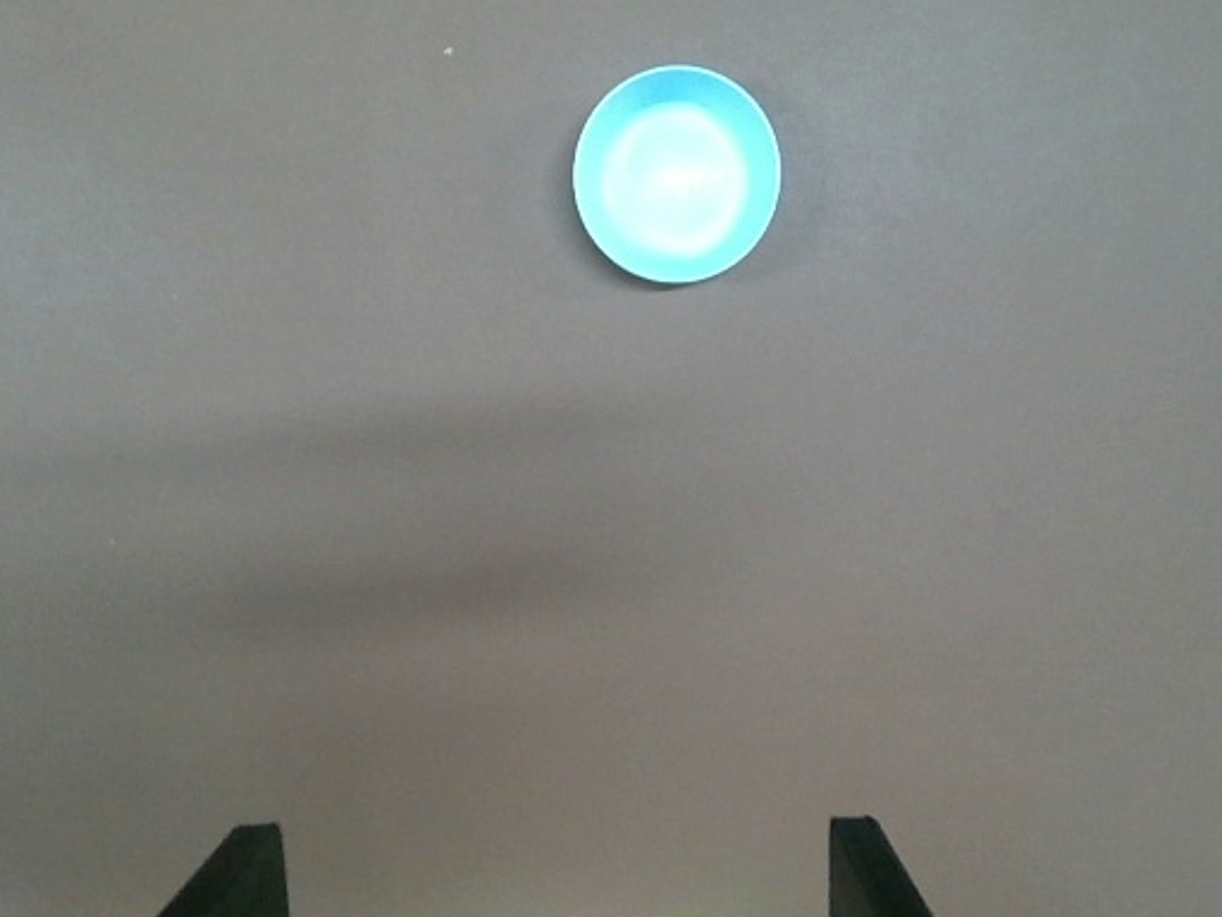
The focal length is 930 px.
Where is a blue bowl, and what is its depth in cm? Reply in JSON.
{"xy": [679, 170], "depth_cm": 56.6}
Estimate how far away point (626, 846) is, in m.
0.672
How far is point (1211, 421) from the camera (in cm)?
59.6
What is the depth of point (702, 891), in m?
0.680
